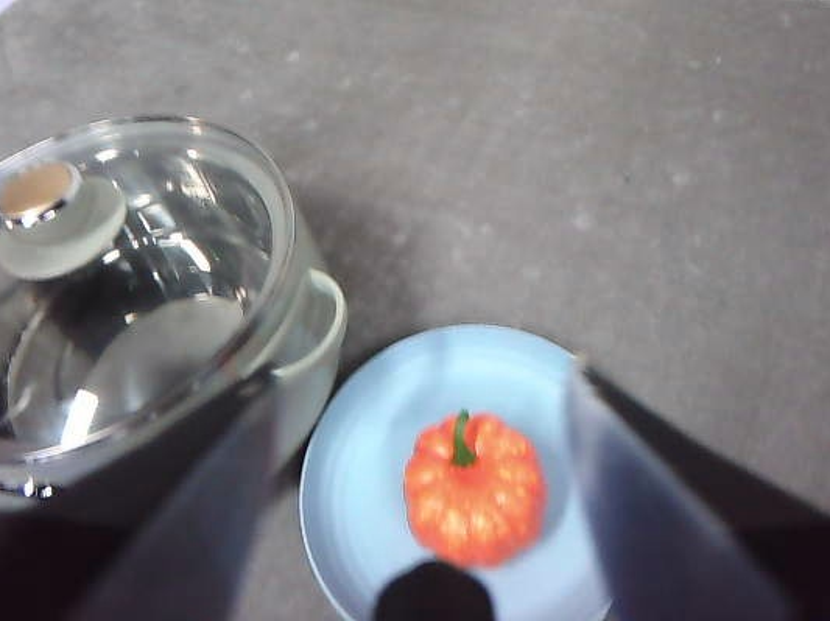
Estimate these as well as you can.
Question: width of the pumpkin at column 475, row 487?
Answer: It's about 7.5 centimetres across.

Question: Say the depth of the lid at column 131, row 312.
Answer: Looks like 51.8 centimetres.

